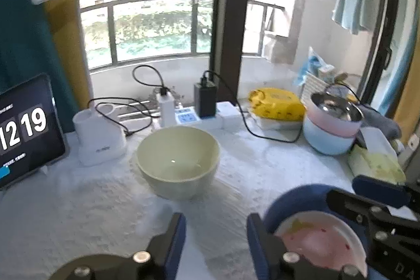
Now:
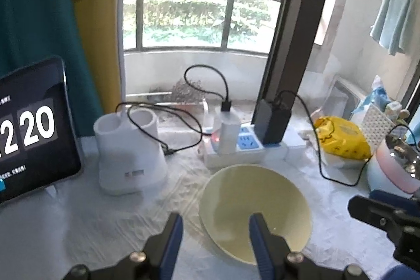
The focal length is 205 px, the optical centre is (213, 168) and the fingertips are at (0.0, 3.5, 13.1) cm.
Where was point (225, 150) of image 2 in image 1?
[167, 124]
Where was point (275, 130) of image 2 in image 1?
[207, 104]
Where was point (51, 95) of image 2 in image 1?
[42, 100]
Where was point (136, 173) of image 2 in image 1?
[104, 149]
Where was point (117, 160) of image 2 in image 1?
[90, 141]
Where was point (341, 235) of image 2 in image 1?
[274, 179]
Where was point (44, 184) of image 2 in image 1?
[39, 165]
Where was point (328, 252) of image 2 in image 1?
[258, 192]
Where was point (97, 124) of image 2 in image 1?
[74, 118]
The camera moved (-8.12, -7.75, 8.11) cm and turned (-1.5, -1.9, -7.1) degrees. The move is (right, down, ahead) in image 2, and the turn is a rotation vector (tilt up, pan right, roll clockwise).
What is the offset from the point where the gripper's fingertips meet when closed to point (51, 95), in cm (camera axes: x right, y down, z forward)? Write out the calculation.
Same point in image 1: (42, 100)
Lens distortion: too large to triangulate
Depth ~ 19.9 cm
Right of the camera ~ -22.1 cm
Down from the camera ~ -9.9 cm
Offset = (right, down, depth) - fingertips = (-22.1, -9.9, 19.9) - (0.0, 3.5, 13.1) = (-22.1, -13.4, 6.8) cm
Would closing now pinch that exact spot? no
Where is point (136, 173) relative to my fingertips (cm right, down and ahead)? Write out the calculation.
Same point in image 1: (104, 149)
Lens distortion: too large to triangulate
Depth ~ 27.3 cm
Right of the camera ~ -10.9 cm
Down from the camera ~ 0.8 cm
Offset = (right, down, depth) - fingertips = (-10.9, 0.8, 27.3) - (0.0, 3.5, 13.1) = (-10.9, -2.7, 14.2) cm
Would closing now pinch that exact spot? no
